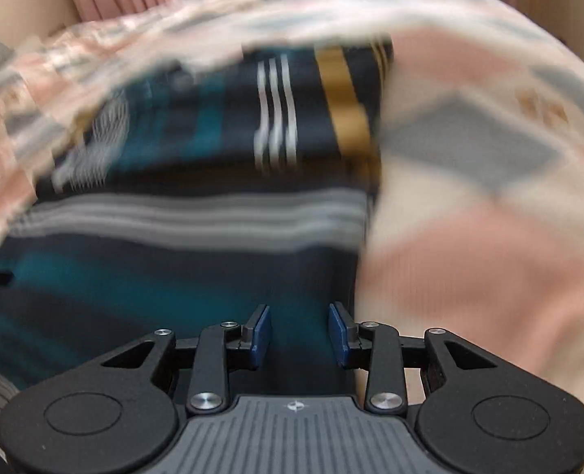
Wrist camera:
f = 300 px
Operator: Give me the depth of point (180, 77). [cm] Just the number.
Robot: 39.5
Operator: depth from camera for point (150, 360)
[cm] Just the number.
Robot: 7.1
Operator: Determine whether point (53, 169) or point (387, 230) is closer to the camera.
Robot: point (387, 230)
